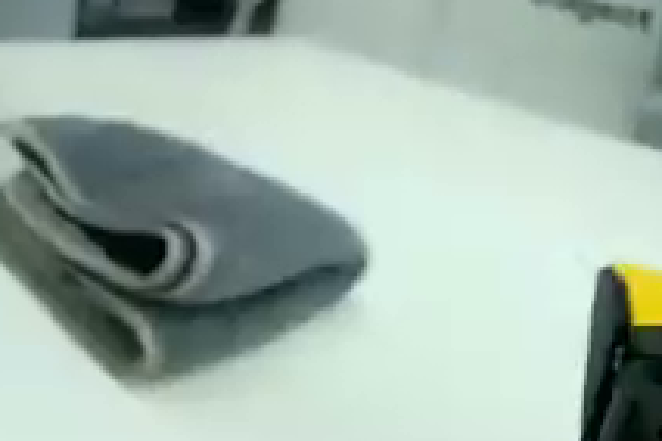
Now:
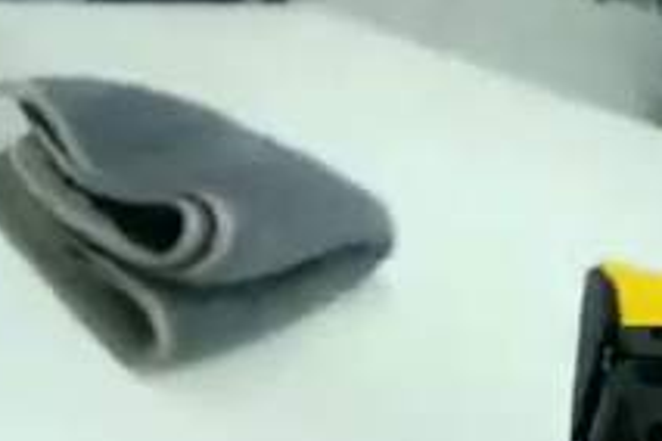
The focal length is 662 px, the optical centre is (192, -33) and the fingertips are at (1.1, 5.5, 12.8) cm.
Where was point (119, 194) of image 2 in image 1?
[108, 223]
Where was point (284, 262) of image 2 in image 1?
[259, 284]
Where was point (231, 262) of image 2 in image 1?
[211, 283]
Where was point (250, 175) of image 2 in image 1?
[229, 204]
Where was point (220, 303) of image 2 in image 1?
[202, 320]
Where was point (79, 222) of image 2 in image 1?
[72, 250]
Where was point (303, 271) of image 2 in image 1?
[276, 292]
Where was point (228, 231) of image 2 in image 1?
[208, 255]
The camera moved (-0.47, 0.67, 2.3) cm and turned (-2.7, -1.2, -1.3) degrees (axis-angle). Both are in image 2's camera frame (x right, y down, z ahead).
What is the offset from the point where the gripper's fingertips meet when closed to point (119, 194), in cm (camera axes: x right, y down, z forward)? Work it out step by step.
Match in image 1: (108, 223)
Lens distortion: too large to triangulate
Depth by eye ~ 30.6 cm
Right of the camera ~ -3.5 cm
Down from the camera ~ 11.0 cm
From the fingertips = (right, down, depth) - fingertips = (-3.5, 11.0, 30.6) - (1.1, 5.5, 12.8) = (-4.6, 5.5, 17.8) cm
Between the fingers? no
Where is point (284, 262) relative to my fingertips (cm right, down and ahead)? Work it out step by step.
Match in image 1: (259, 284)
Lens distortion: too large to triangulate
Depth by eye ~ 28.0 cm
Right of the camera ~ 4.2 cm
Down from the camera ~ 13.6 cm
From the fingertips = (right, down, depth) - fingertips = (4.2, 13.6, 28.0) - (1.1, 5.5, 12.8) = (3.1, 8.1, 15.2) cm
Between the fingers? no
